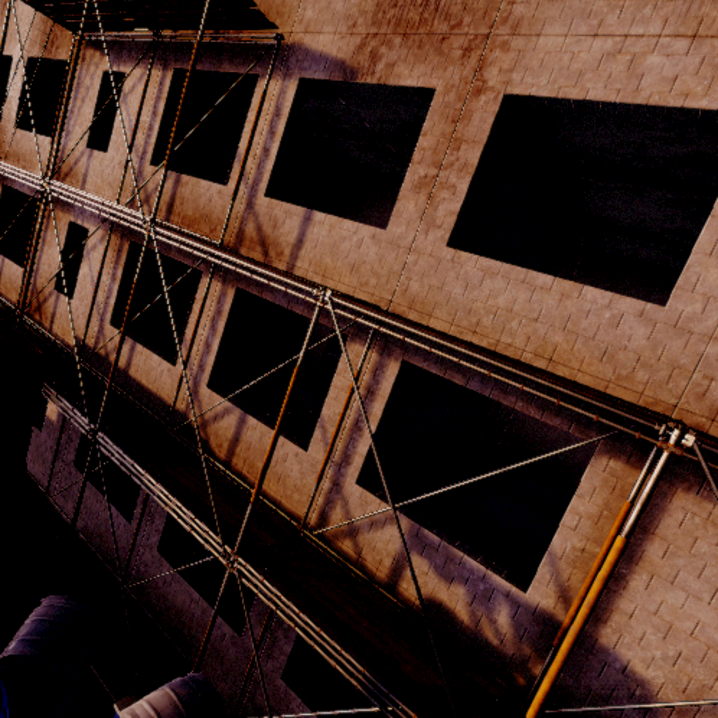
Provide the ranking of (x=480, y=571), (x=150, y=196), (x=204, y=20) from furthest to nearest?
(x=150, y=196) → (x=204, y=20) → (x=480, y=571)

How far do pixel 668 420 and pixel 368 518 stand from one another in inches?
181

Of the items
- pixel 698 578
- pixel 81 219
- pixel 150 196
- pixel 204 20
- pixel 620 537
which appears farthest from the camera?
pixel 81 219

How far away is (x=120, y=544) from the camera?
35.6 feet

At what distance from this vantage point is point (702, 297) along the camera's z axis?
209 inches

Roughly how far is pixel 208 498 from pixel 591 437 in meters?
5.96

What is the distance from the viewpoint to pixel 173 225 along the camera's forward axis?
9.99m

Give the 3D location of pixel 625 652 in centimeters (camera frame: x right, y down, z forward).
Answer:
(316, 351, 545)

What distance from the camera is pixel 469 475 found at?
1349cm

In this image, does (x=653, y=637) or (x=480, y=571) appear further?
(x=480, y=571)

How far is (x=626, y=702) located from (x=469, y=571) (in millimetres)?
2207

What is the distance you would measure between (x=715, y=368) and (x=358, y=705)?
29.9 ft

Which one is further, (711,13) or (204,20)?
(204,20)

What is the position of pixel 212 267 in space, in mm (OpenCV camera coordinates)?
(-2950, -1815, 9249)

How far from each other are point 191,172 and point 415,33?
23.8ft

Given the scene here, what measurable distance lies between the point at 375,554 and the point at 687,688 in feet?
13.3

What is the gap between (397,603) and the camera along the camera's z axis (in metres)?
6.74

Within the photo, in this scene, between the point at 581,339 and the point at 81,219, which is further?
the point at 81,219

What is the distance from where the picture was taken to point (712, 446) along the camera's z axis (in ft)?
12.4

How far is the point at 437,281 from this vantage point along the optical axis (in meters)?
6.99

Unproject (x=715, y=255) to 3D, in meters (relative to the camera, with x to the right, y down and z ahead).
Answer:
(3.96, -1.14, 5.26)

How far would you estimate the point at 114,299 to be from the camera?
11486 mm

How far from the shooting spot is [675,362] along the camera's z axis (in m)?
5.39
